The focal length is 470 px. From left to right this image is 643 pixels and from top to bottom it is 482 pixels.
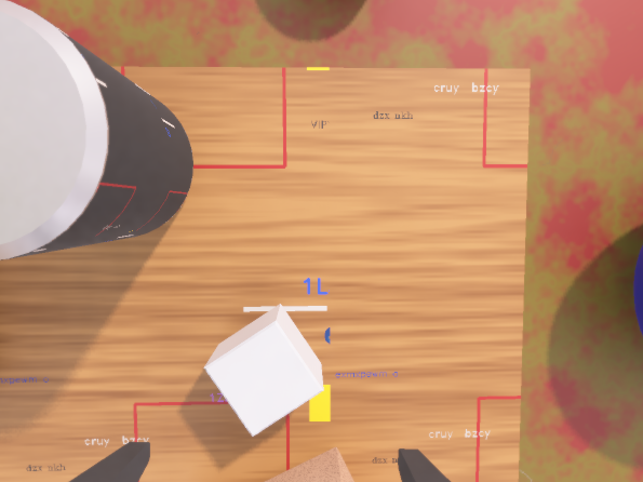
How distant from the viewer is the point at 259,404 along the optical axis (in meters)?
0.209

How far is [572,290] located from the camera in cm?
25.0

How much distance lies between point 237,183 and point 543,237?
16.3cm

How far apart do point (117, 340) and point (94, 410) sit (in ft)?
0.128

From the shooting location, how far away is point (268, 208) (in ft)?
0.792

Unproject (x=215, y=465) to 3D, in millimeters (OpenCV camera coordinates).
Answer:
(-57, 120, 250)

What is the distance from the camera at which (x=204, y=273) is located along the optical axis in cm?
24.3

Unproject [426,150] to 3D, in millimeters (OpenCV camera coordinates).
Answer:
(54, -46, 242)

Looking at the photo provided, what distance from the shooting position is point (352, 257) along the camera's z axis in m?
0.245

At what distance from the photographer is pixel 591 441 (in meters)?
0.257

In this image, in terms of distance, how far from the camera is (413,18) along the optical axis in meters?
0.237

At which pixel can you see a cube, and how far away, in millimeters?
(266,370), 208 millimeters

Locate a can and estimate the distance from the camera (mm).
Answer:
(65,143), 129 mm

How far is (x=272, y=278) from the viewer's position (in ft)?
0.801

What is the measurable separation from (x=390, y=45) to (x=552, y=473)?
246mm

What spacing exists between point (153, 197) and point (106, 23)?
10.9cm
